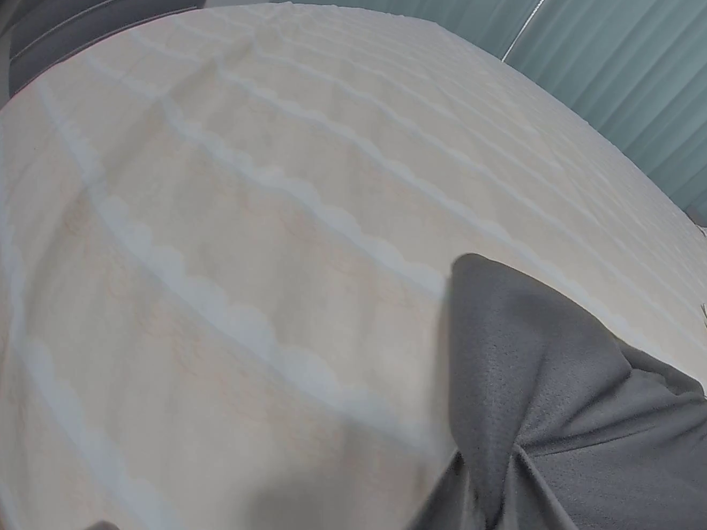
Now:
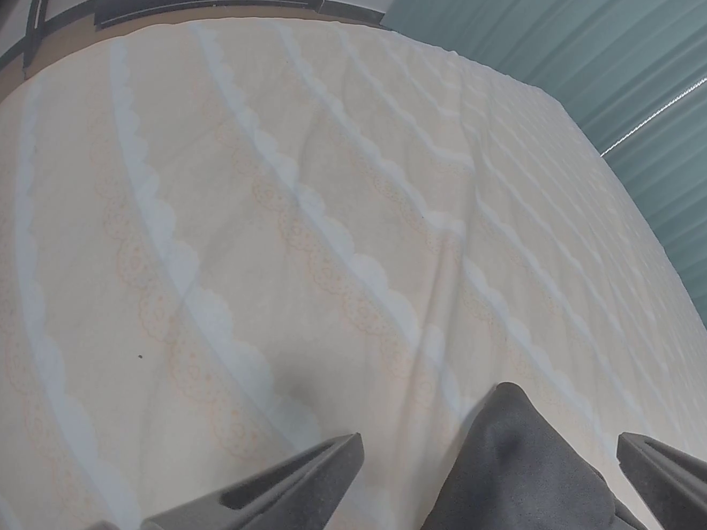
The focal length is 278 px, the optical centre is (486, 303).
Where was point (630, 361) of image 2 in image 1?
[470, 136]
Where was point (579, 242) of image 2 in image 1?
[397, 67]
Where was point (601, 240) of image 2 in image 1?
[445, 75]
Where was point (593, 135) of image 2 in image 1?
[490, 44]
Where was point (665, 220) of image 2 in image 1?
[591, 102]
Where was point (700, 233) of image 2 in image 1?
[632, 104]
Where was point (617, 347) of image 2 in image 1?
[441, 121]
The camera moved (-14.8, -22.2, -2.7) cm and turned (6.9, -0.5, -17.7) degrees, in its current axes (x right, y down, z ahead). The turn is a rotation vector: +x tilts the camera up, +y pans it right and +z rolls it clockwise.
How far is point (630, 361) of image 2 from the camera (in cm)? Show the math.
Same point in image 1: (470, 136)
Lens distortion: too large to triangulate
Estimated depth: about 32.8 cm
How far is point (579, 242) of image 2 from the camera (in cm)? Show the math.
Same point in image 1: (397, 67)
Lens distortion: too large to triangulate
Estimated depth: about 36.3 cm
